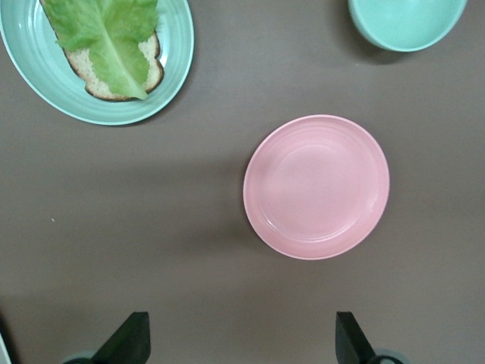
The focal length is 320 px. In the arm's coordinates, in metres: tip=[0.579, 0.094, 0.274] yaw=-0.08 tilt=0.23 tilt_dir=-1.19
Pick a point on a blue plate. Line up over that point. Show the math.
Blue plate: pixel (38, 59)
Spot straight below the gripper: (234, 187)
Gap right in the picture ≈ -0.210 m
Gap up in the picture ≈ 0.159 m
Picture right, in the arm's axes = (cos(yaw), sin(yaw)) = (cos(-0.08), sin(-0.08)) = (0.997, -0.080)
Picture up, in the arm's axes = (-sin(yaw), cos(yaw)) = (0.080, 0.997)
Move = gap right × picture right + gap up × picture up = -0.210 × (0.997, -0.080) + 0.159 × (0.080, 0.997) = (-0.197, 0.175) m
New position = tip + move = (0.579, 0.094) + (-0.197, 0.175) = (0.382, 0.269) m
Length of the move = √((-0.197)² + 0.175²) = 0.264 m
Lined up already (within 0.02 m)? 0.264 ≥ 0.02, so no
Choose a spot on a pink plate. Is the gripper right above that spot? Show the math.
Pink plate: pixel (315, 191)
Spot straight below the gripper: (234, 187)
Gap right in the picture ≈ 0.111 m
Gap up in the picture ≈ -0.010 m
Picture right, in the arm's axes = (cos(yaw), sin(yaw)) = (cos(-0.08), sin(-0.08)) = (0.997, -0.080)
Picture up, in the arm's axes = (-sin(yaw), cos(yaw)) = (0.080, 0.997)
Move = gap right × picture right + gap up × picture up = 0.111 × (0.997, -0.080) + (-0.010) × (0.080, 0.997) = (0.110, -0.019) m
New position = tip + move = (0.579, 0.094) + (0.110, -0.019) = (0.689, 0.075) m
Length of the move = √(0.110² + (-0.019)²) = 0.112 m
Lined up (within 0.02 m)? 0.112 ≥ 0.02, so no
